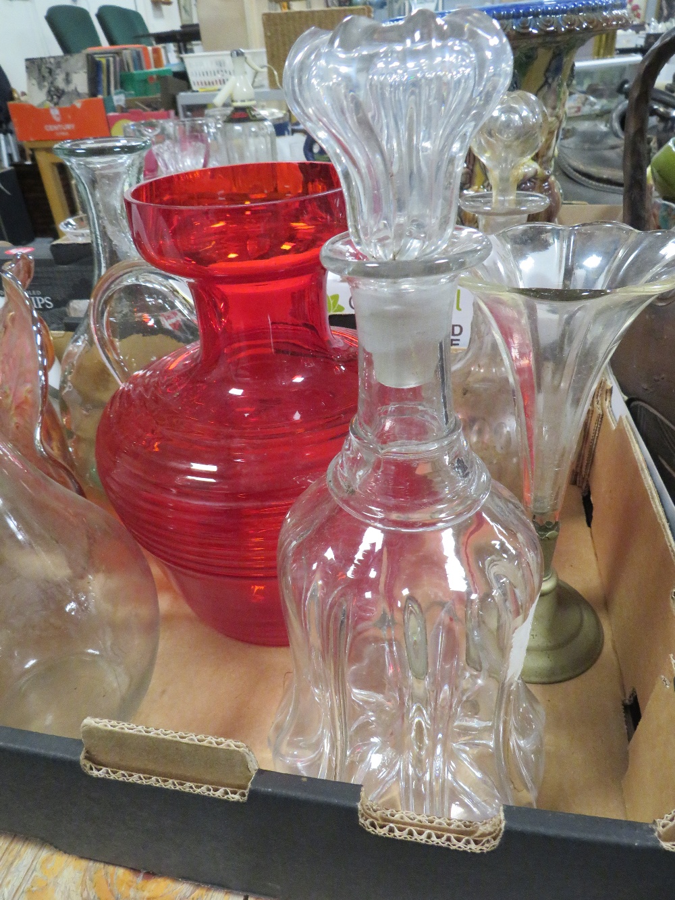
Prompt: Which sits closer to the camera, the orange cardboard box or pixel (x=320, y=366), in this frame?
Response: Pixel (x=320, y=366)

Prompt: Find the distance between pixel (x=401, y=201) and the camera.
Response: 1.2 m

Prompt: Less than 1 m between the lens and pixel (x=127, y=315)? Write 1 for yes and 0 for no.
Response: 0

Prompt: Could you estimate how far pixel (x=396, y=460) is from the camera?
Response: 1.3 m

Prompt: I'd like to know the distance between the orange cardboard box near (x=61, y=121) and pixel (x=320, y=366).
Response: 2.7 m

